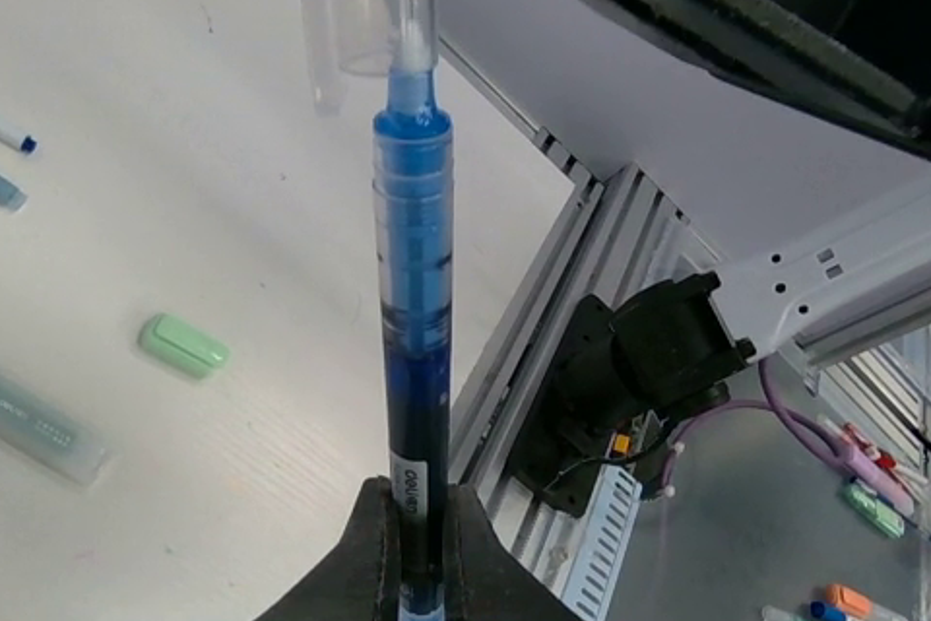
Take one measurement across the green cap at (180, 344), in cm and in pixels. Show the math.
Physical size ~ 4.5 cm
Opposite edges: (146, 326), (220, 367)
Size in the image = sqrt((220 - 146)**2 + (367 - 326)**2) = 85 px
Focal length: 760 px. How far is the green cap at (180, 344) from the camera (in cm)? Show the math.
Depth = focal length * physical size / size in the image = 760 * 4.5 / 85 = 40.2 cm
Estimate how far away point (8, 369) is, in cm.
37.4
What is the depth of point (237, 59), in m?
0.531
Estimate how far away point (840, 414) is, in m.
0.824
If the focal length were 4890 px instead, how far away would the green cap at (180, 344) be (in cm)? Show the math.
Depth = focal length * physical size / size in the image = 4890 * 4.5 / 85 = 258.9 cm
